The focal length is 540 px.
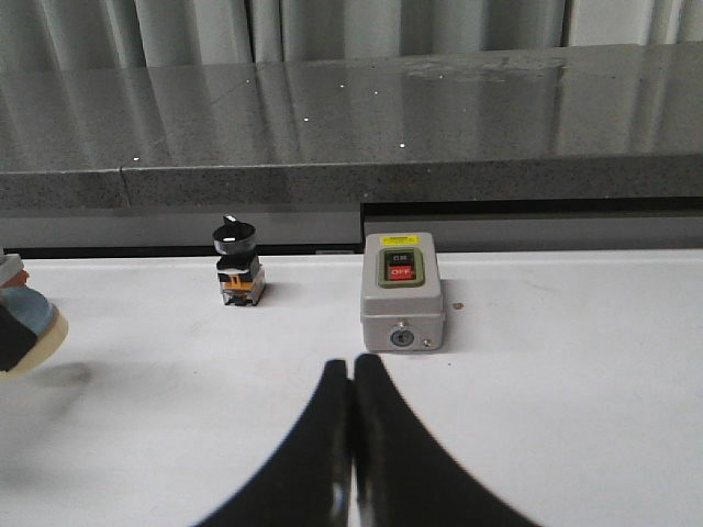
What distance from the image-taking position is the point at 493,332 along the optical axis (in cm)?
41.2

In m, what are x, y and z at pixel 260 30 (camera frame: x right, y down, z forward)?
(-0.165, -0.418, 1.031)

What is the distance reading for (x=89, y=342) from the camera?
17.01 inches

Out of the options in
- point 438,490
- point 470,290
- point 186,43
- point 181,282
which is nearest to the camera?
point 438,490

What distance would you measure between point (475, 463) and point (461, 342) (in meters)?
0.110

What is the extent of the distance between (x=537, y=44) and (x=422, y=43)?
0.217 meters

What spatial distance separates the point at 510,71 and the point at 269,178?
0.492m

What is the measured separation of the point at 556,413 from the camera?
0.336 metres

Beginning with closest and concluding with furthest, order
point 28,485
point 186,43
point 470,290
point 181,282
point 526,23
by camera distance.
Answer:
point 28,485 → point 470,290 → point 181,282 → point 526,23 → point 186,43

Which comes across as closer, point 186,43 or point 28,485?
point 28,485

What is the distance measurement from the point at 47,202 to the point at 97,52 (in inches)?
28.56

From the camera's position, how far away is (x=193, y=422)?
0.350 meters

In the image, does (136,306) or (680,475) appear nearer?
(680,475)

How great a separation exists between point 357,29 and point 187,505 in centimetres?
97.2

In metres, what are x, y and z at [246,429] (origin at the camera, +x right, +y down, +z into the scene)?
(-0.064, 0.113, 0.341)

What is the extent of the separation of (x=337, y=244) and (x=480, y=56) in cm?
58.0

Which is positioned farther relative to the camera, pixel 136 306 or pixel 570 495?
pixel 136 306

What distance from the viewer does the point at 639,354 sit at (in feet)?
1.245

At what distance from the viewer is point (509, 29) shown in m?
1.033

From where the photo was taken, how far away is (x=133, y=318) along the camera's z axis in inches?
18.00

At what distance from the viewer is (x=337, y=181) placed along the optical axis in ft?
1.615

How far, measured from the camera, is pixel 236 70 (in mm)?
954

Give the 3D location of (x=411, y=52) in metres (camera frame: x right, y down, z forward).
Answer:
(0.125, -0.393, 1.074)
